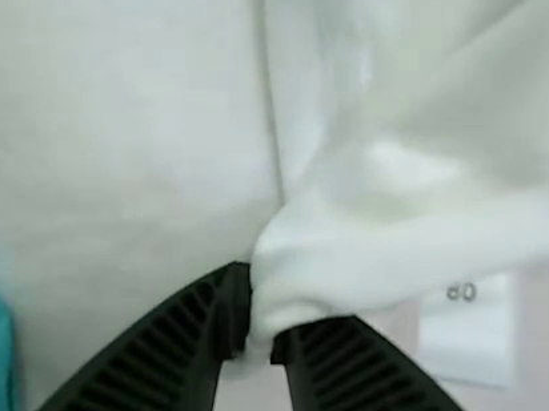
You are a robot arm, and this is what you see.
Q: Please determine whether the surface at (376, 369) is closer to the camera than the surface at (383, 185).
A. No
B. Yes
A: B
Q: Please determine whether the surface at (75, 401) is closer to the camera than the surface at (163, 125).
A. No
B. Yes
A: B
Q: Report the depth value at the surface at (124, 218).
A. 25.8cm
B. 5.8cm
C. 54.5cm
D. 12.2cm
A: D
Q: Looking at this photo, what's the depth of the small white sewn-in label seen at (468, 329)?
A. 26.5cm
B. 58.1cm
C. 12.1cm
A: C
